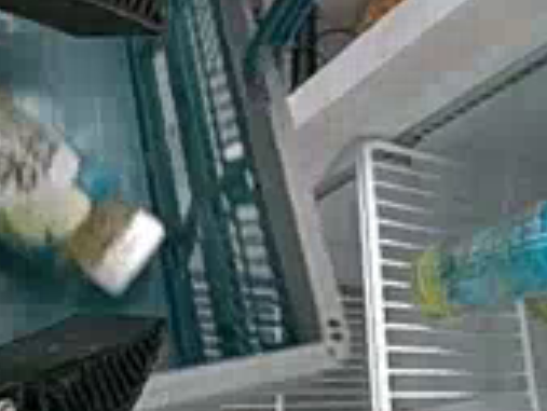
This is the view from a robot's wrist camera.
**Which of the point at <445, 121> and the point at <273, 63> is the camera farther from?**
point at <445, 121>

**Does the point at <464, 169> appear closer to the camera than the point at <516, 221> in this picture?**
No.

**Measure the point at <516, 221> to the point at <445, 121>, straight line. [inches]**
5.0

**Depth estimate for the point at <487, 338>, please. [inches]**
23.5

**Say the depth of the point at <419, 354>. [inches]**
22.3

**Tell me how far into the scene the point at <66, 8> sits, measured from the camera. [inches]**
6.2

